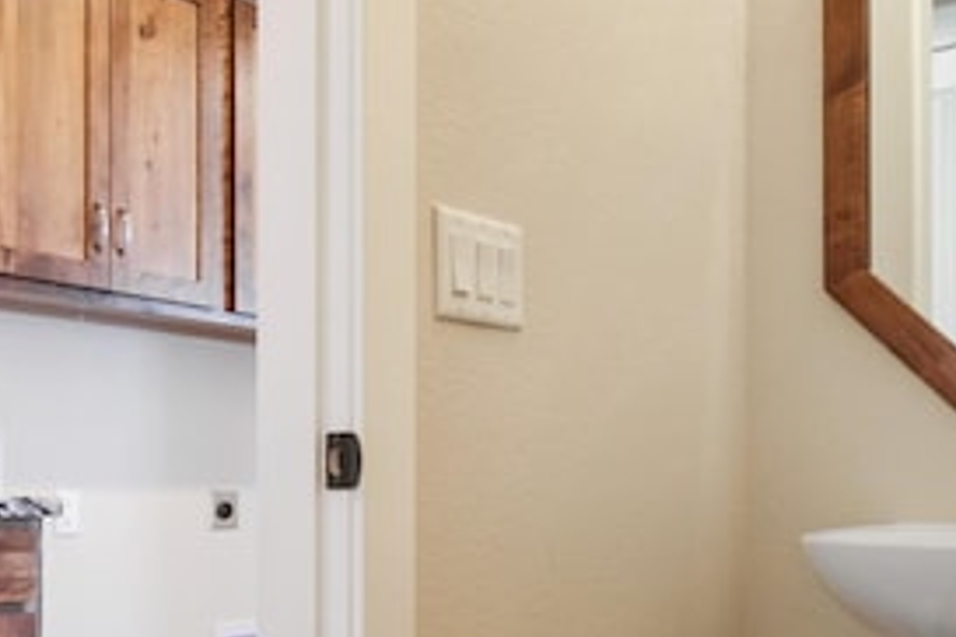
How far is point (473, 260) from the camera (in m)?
1.309
